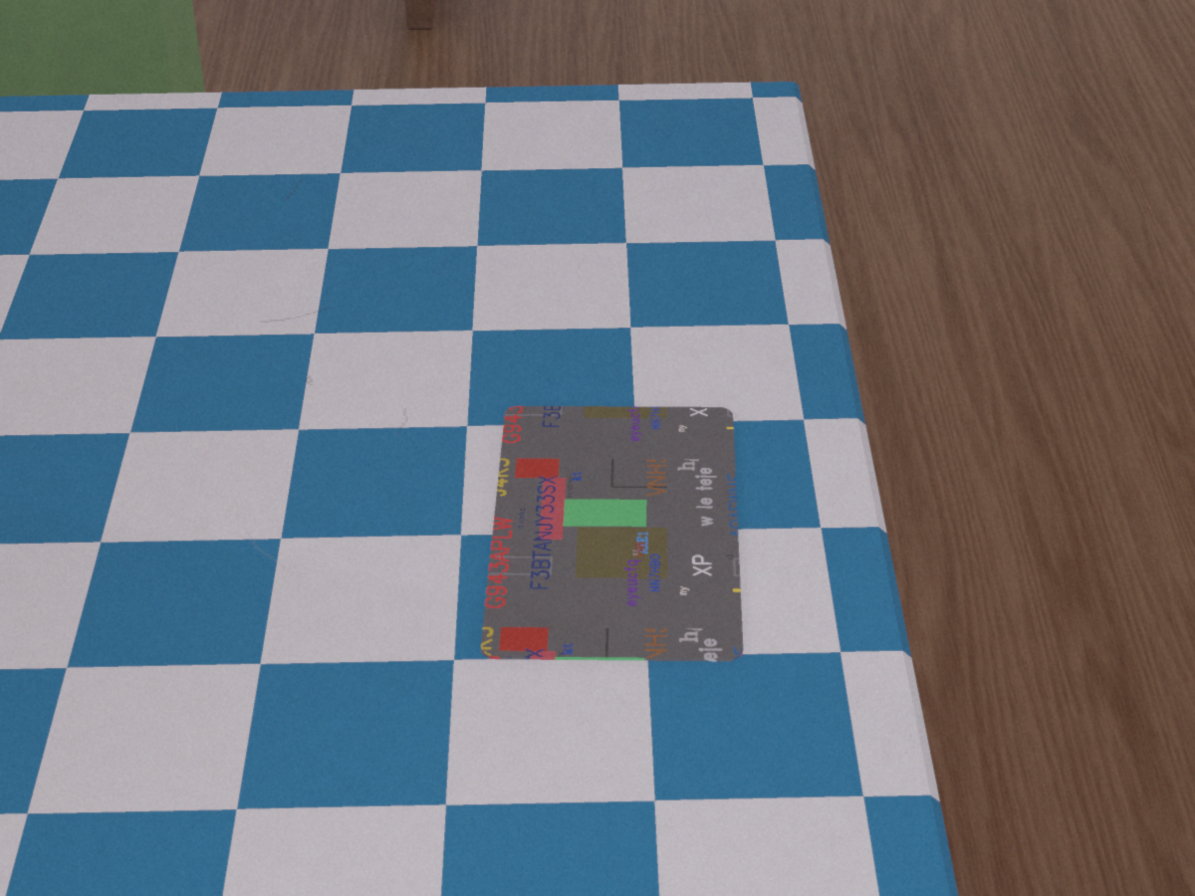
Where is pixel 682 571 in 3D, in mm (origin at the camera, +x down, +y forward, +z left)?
(27, 441, -18)

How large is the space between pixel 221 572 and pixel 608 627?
0.086m

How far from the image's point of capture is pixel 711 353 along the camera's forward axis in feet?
1.661

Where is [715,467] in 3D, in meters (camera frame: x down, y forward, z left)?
(0.004, 0.469, -0.027)

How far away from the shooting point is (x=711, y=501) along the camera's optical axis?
1.509ft

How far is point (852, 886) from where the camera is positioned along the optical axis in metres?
0.373

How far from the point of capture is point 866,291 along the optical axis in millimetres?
2215

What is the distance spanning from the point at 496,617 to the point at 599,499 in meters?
0.045

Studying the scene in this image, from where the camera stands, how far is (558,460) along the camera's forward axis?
1.549 ft

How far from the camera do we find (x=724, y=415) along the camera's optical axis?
0.485 m

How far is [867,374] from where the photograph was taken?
2094 millimetres

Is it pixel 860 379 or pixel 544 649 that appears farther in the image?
pixel 860 379

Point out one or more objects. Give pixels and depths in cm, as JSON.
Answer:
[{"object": "card", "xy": [614, 536], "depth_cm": 45.1}]

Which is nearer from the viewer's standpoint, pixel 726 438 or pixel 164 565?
pixel 164 565

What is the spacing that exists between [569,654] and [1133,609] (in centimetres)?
147.2

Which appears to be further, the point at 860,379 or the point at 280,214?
the point at 860,379

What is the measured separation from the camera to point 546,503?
0.460 metres

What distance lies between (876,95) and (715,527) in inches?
85.97
